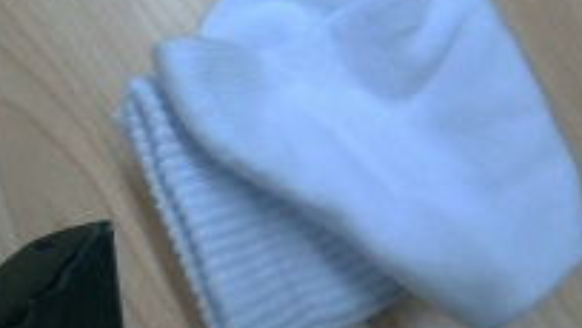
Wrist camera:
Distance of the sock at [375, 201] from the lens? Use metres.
approximately 0.14 m
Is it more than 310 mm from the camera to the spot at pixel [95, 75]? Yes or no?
no
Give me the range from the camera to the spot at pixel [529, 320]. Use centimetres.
approximately 17 cm
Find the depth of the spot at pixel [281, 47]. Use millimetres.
approximately 155 mm
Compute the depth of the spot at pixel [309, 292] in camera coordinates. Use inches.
approximately 6 in
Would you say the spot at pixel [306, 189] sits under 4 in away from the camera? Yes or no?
no
